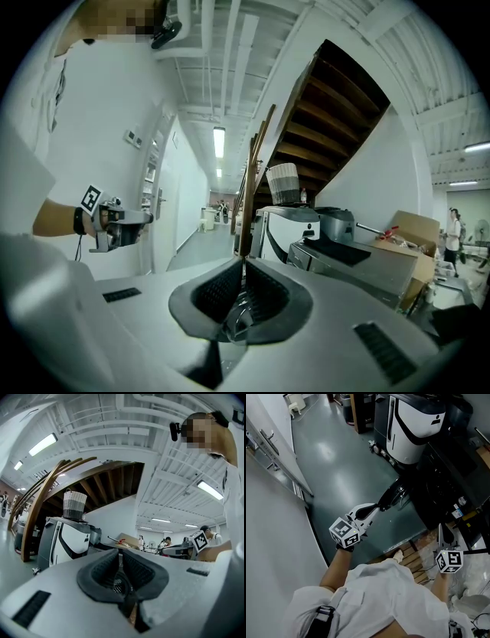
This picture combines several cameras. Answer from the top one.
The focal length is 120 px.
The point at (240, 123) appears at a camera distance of 192 cm.
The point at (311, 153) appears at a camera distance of 146 cm.
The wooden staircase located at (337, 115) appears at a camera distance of 102 cm.
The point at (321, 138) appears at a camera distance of 124 cm.
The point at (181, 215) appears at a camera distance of 207 cm.
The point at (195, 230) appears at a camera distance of 345 cm.
